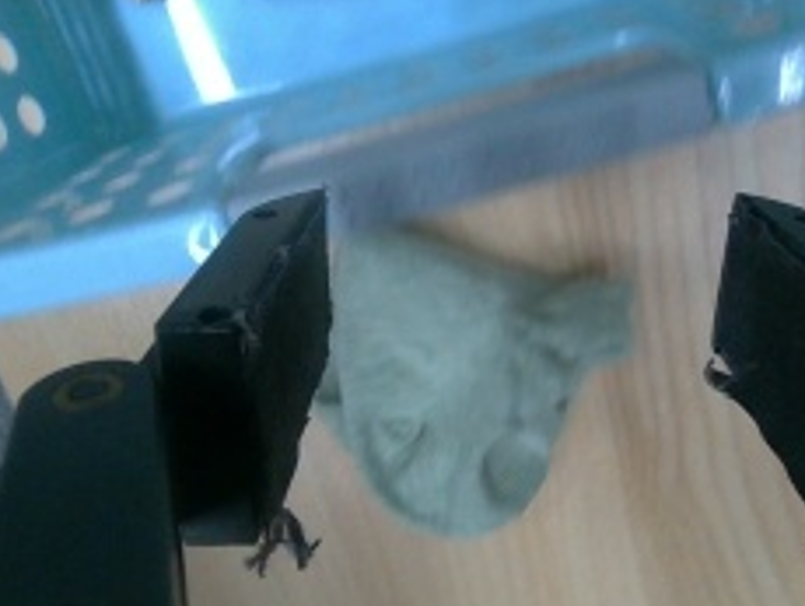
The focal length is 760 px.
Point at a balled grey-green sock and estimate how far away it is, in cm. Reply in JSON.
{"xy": [463, 383], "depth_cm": 20.2}
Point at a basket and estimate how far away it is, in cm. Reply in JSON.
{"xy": [57, 166], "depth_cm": 17.7}
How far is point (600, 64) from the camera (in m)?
0.134
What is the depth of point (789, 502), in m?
0.243
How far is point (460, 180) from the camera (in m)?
0.122
